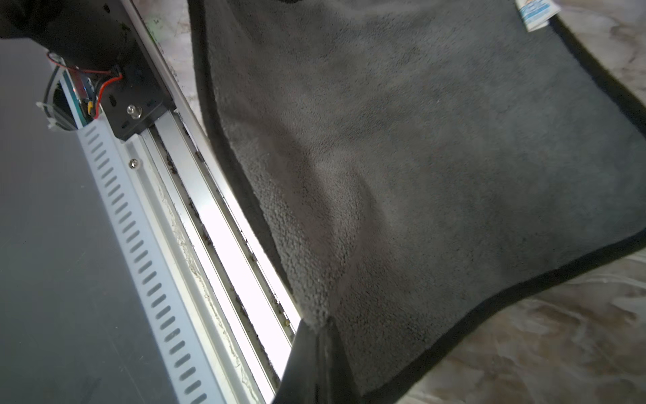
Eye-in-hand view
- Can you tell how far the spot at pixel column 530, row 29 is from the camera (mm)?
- The depth is 169 mm.
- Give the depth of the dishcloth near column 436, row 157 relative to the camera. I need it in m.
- Somewhere near 0.165 m.
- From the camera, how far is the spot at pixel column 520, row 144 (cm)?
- It's about 15.7 cm away.
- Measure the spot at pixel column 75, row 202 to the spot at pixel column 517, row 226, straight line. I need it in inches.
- Estimated: 16.3 in.
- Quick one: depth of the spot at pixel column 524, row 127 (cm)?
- Depth: 15.8 cm.
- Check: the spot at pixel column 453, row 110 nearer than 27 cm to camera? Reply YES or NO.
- YES
